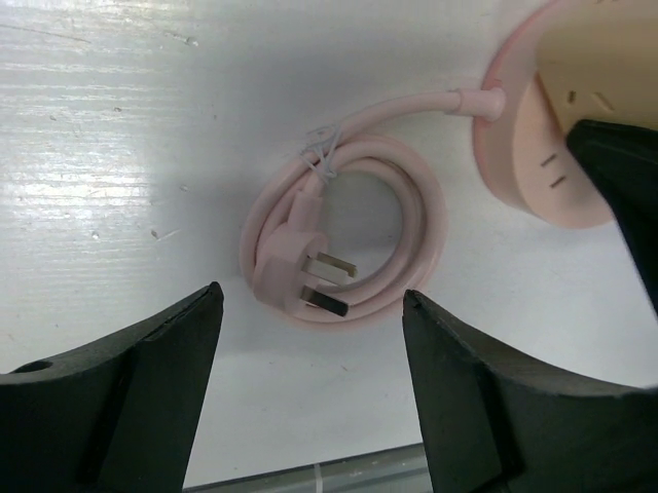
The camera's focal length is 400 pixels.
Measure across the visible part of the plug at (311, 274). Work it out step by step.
Real size ≈ 3.9 cm
Edges: (256, 262), (346, 282)
Size in the image = sqrt((346 - 256)^2 + (282 - 262)^2) = 92 px
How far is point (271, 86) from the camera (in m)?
0.157
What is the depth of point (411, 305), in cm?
13.6
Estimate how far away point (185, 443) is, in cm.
11.3
